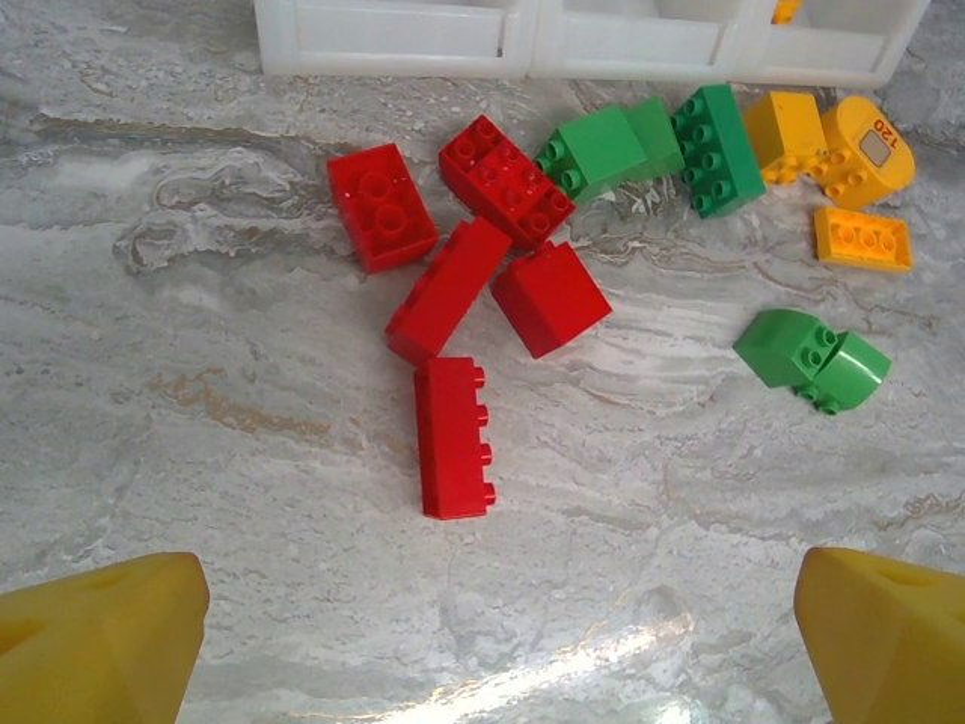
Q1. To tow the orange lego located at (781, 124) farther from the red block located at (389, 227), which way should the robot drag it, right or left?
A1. right

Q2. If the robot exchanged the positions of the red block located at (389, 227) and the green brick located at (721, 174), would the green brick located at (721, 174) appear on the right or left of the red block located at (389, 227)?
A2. left

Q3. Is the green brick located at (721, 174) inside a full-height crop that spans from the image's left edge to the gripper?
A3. no

